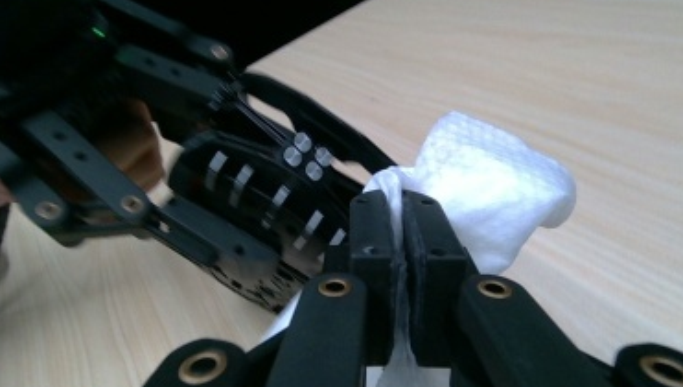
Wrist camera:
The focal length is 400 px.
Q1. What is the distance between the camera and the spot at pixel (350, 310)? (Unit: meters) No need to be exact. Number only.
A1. 0.06

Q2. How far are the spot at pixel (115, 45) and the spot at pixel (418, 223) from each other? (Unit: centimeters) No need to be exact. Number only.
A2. 13

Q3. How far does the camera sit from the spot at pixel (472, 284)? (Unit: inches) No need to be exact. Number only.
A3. 3

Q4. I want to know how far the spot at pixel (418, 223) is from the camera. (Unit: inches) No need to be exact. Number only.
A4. 3

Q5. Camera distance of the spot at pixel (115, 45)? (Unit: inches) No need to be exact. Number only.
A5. 6

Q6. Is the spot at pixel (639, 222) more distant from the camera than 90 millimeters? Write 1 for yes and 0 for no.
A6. 1

